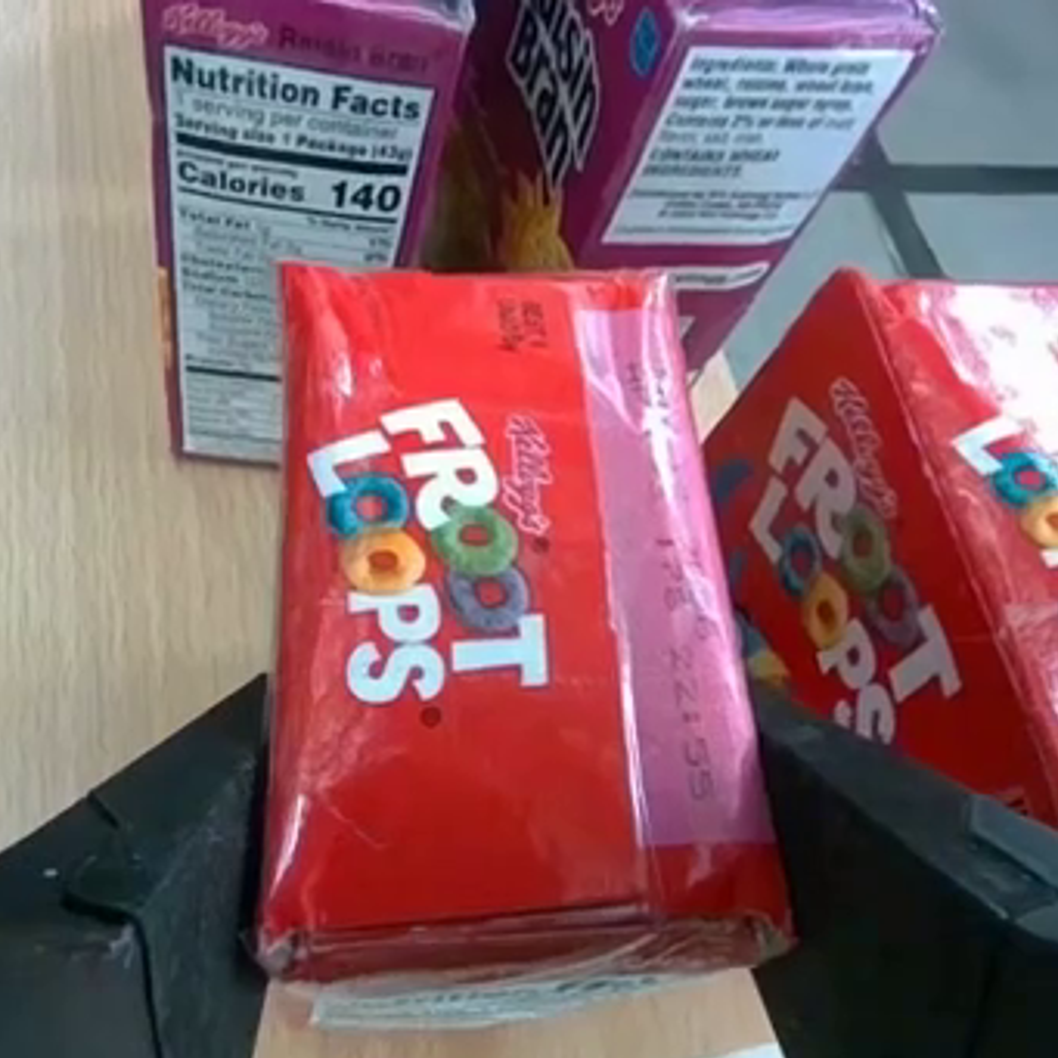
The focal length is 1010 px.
Getting the pink Raisin Bran box at [296, 82] to the red box at [516, 833] means moving it which way on screen, right or left? Answer in JSON.
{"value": "right"}
Tell me whether the red box at [516, 833] needs to go down or up in the image to reach the pink Raisin Bran box at [296, 82]. Answer in JSON.
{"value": "up"}
The pink Raisin Bran box at [296, 82] is the goal; which way does the red box at [516, 833] move relative to the camera: farther or closer? Answer in JSON.
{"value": "farther"}
Based on the image, is the red box at [516, 833] less than 4 in across? Answer in JSON.
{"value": true}
